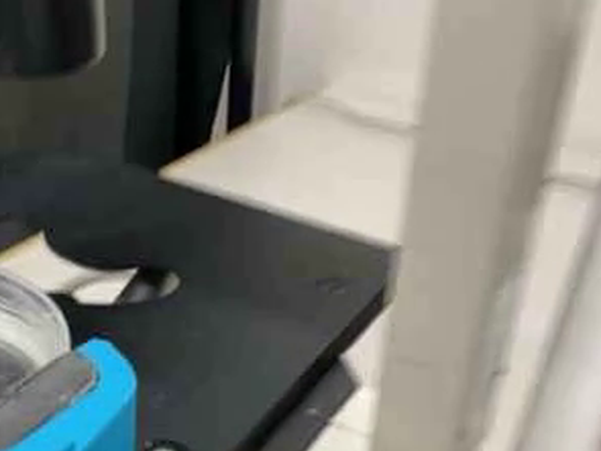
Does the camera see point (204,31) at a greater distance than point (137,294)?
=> Yep.
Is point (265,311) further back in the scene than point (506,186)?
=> Yep.
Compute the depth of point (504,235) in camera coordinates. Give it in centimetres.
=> As far as I can tell, point (504,235) is 20.9 cm from the camera.
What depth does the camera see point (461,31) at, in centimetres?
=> Point (461,31) is at a depth of 19.2 cm.
